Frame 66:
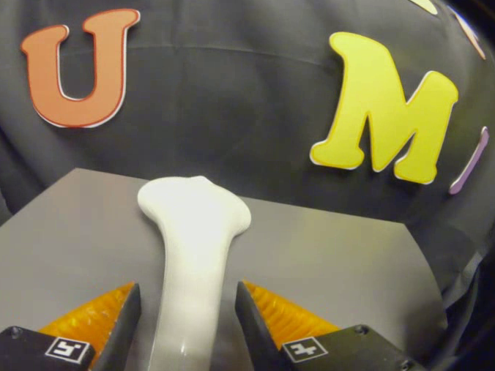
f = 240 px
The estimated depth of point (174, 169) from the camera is 46 cm.
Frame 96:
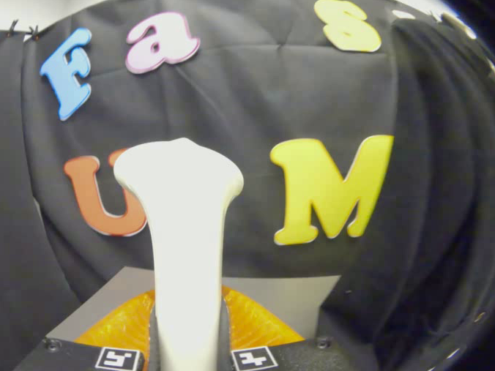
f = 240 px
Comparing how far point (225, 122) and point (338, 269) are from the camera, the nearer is point (225, 122).
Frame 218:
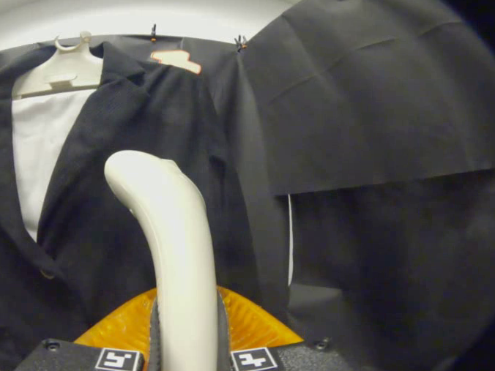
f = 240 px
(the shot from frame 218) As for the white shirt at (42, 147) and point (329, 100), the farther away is point (329, 100).
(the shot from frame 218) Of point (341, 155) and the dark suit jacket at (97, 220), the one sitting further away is point (341, 155).
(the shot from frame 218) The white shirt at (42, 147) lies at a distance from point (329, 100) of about 65 cm.
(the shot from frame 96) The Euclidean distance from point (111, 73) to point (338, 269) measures 95 cm.
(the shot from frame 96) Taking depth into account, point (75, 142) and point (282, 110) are 61 cm apart.
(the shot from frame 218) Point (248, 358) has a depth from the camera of 6 cm.
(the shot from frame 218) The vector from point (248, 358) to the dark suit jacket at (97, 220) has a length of 20 cm.
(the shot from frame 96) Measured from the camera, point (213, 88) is 54 cm away.
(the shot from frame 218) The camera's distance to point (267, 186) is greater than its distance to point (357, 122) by 29 cm.
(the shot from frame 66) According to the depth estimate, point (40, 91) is 32 cm from the camera.
